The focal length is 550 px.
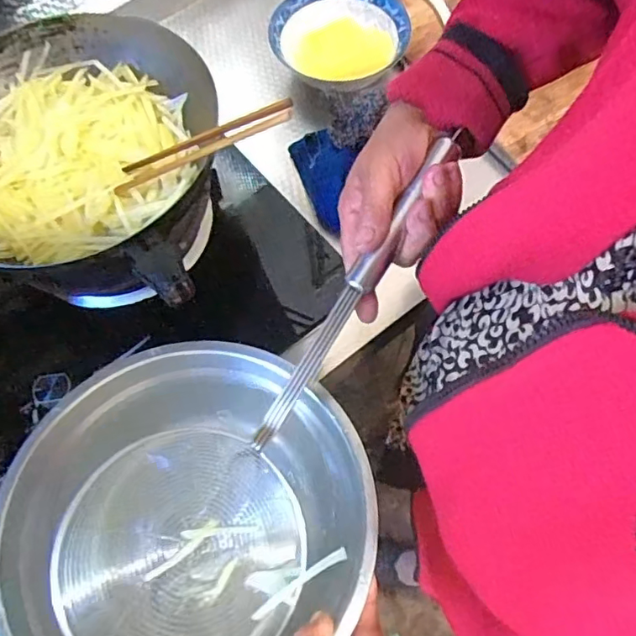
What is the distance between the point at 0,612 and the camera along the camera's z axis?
1.093ft

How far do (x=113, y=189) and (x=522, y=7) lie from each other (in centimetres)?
39.5

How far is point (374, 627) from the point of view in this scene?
0.323 m

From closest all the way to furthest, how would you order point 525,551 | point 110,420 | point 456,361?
point 525,551, point 456,361, point 110,420

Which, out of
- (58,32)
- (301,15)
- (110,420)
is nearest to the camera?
(110,420)

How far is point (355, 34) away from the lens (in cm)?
75.0

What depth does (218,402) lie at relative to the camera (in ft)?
1.441

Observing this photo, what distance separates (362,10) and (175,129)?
34.0 centimetres

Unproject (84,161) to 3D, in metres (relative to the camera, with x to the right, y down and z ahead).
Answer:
(-0.236, -0.157, 0.550)

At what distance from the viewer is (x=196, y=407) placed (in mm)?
436

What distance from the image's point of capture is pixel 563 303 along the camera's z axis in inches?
10.52

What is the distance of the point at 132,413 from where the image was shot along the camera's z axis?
42.1 centimetres

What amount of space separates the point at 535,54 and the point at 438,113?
7.4cm

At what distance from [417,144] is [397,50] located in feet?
1.386

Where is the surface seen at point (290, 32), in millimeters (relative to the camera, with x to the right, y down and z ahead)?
(-38, -381, 742)

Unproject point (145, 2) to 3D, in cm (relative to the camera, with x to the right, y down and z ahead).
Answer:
(-24.5, -44.7, 78.4)

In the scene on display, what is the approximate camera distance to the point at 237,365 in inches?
16.77

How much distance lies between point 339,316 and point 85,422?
208 millimetres

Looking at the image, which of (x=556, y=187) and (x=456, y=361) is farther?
(x=456, y=361)

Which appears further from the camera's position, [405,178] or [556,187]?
[405,178]

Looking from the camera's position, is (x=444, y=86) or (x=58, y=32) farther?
(x=58, y=32)

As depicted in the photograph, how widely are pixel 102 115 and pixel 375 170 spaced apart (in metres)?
0.358

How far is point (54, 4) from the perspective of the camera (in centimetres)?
72.1
